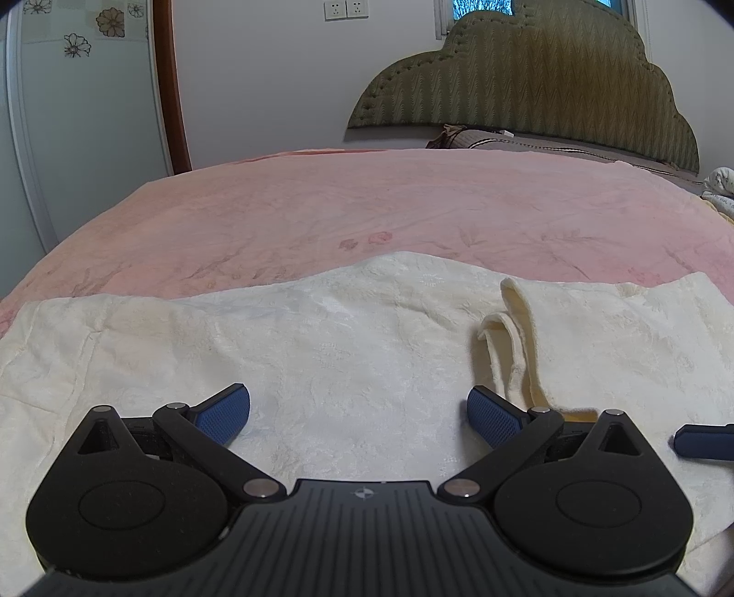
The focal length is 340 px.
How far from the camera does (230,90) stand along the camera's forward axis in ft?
3.87

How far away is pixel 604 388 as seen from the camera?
132 mm

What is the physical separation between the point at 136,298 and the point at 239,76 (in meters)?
1.43

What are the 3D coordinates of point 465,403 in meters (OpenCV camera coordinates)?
(0.046, 0.044, 0.144)

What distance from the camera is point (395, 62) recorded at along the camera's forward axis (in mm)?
1135

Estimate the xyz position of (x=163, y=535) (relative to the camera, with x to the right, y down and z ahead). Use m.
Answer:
(-0.036, 0.041, 0.043)

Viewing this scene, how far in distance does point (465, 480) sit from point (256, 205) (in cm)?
41.7

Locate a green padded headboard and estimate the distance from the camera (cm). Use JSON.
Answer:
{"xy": [528, 87], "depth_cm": 111.6}

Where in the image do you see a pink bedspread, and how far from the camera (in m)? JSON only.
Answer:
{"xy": [367, 207], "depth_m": 0.386}

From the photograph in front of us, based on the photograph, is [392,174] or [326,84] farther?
[326,84]

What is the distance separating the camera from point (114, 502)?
46mm

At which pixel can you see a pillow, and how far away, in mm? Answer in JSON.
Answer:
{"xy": [496, 138], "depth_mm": 1067}

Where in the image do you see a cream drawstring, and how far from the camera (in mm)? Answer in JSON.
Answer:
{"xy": [519, 349], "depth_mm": 147}

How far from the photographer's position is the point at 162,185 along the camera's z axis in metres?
0.55

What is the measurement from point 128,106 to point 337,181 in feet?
3.67

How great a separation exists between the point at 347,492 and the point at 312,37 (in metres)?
1.54

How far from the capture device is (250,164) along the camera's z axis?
23.06 inches

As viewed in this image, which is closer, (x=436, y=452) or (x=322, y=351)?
(x=436, y=452)

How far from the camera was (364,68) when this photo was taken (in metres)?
1.16

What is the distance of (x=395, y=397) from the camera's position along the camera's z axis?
5.84 inches
